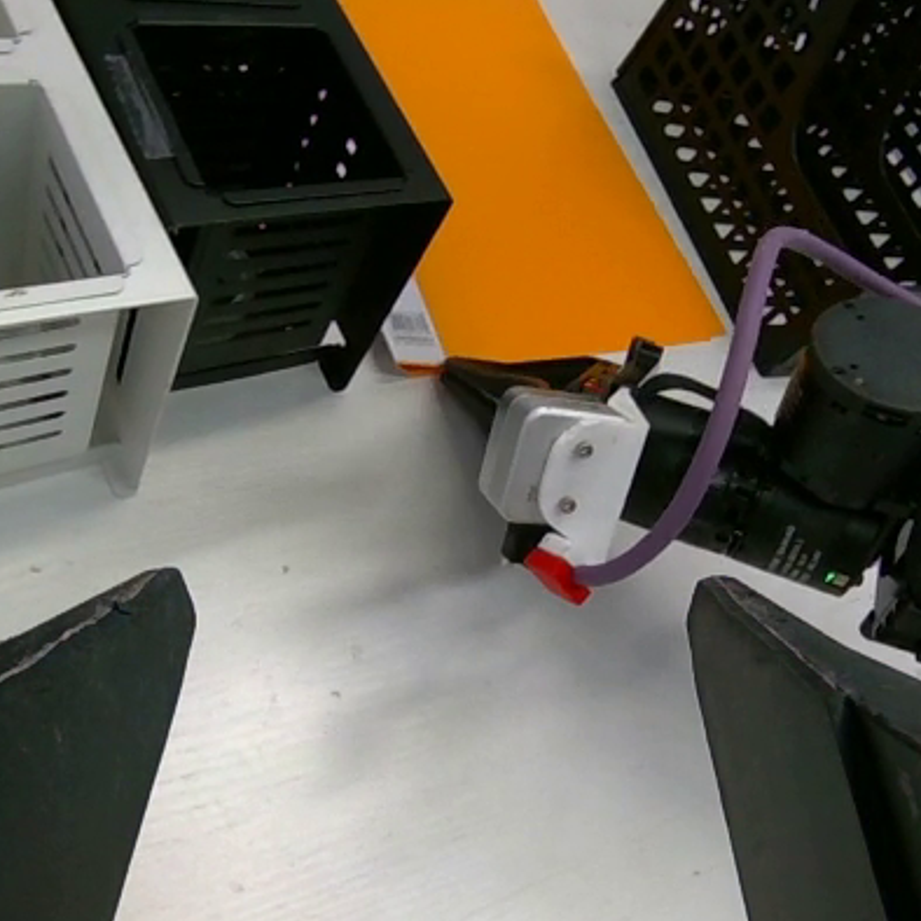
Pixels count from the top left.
Which way should the end effector shift to line up with the pen holder at 295,190, left or right? left
How far does the TCP still need to travel forward to reach the level of the pen holder at 295,190? (in metres) A rough figure will do. Leave out the unit. 0.19
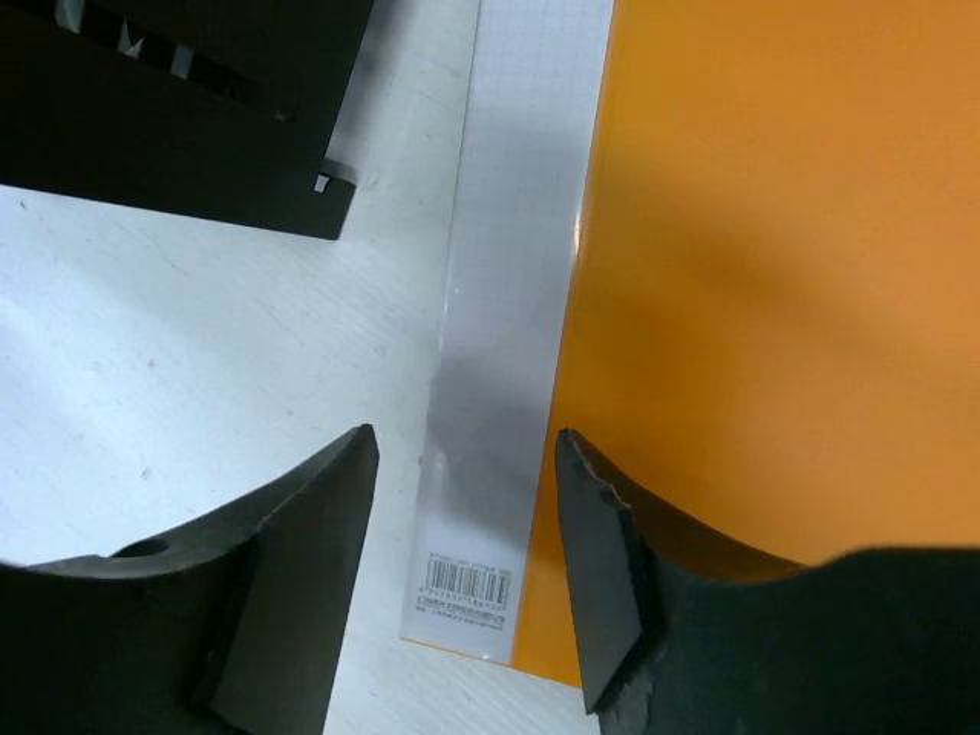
Which way should the end effector shift to line up with the white strip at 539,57, left or right? right
How far does the TCP still need to travel forward to reach the level of the white strip? (in metres) A rough figure will do. Leave out the unit. 0.08
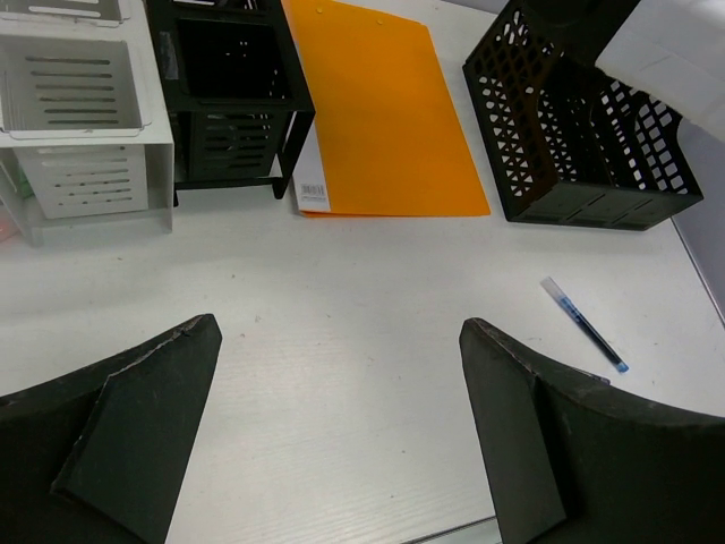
Which way should the end effector shift to line up with the folder, left or right? right
How far does the TCP still need to travel forward to reach the level of the black holder at 240,107? (in metres) A rough figure will do. Leave out the unit. 0.21
